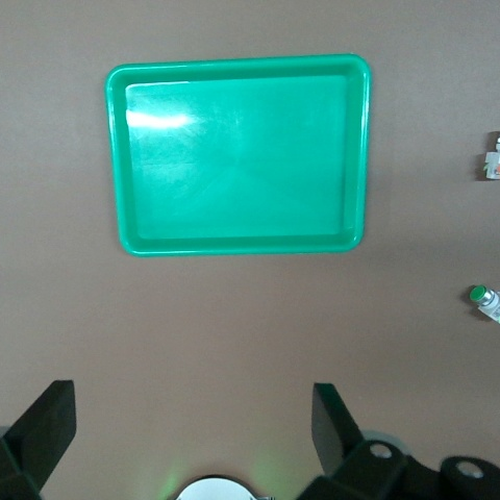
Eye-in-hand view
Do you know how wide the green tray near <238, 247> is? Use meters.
I'd put it at 0.339 meters.
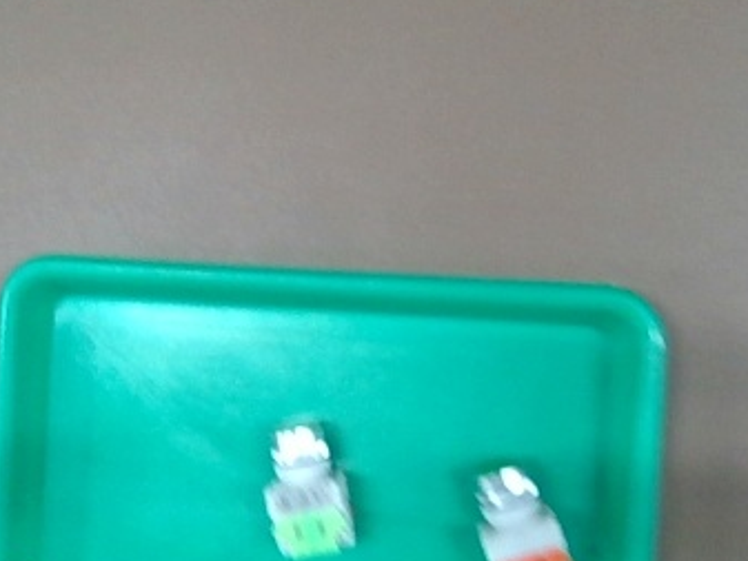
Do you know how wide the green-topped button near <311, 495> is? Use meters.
I'd put it at 0.041 meters.
